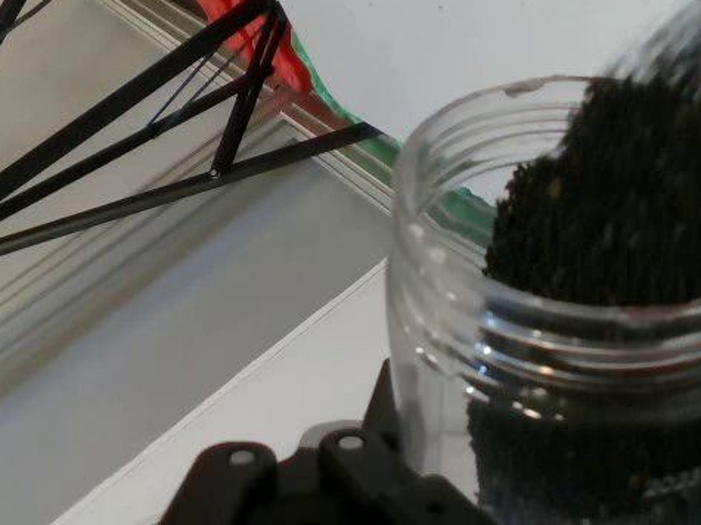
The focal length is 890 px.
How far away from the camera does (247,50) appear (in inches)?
46.41

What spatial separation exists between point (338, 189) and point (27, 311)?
1.282ft

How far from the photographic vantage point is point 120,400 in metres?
0.948

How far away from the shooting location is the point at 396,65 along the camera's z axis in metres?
0.614

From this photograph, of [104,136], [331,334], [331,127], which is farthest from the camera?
[104,136]

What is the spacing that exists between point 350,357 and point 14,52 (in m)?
1.212

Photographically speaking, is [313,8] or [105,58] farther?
[105,58]

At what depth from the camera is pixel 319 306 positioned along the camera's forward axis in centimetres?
93.8

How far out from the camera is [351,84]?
725mm

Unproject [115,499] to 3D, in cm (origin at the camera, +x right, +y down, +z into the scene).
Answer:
(-21.9, 22.2, 85.1)

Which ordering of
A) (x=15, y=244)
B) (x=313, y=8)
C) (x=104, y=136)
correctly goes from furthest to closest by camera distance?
(x=104, y=136)
(x=15, y=244)
(x=313, y=8)

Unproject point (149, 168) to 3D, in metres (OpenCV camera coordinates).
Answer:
(-0.256, -0.120, 1.143)

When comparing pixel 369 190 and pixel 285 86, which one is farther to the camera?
pixel 285 86

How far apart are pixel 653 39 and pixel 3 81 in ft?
5.058

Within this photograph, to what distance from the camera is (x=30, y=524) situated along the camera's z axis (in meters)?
0.870

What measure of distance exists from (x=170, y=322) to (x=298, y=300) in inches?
6.25

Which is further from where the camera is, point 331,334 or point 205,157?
point 205,157

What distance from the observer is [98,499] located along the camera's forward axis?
33.73 inches

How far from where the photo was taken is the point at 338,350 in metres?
0.883

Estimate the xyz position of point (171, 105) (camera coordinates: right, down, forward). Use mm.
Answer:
(-237, -209, 1186)

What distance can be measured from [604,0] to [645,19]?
23mm

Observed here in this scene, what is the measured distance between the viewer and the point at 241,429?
2.809 feet

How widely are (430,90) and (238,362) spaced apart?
433 millimetres
